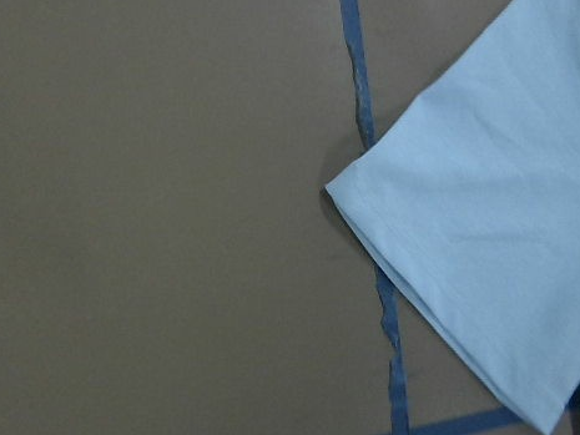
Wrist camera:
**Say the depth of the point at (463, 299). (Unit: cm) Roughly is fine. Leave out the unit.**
30

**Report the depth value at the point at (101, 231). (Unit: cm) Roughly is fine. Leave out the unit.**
26

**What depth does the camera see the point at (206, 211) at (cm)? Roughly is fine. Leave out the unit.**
27

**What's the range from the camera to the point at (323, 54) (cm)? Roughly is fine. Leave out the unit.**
29

